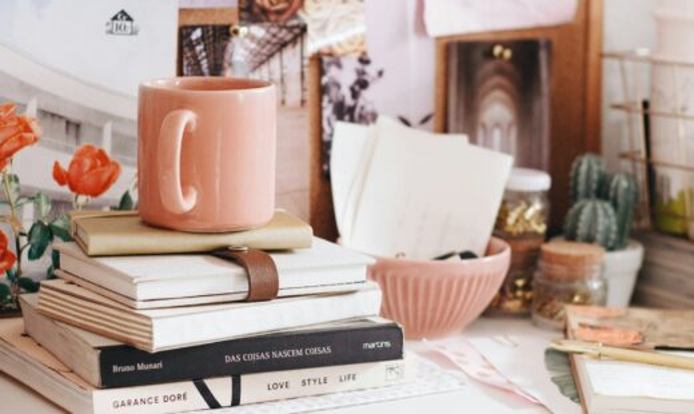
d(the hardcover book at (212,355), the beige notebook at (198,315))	0.03 m.
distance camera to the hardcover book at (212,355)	1.12 m.
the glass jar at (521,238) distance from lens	1.42 m.
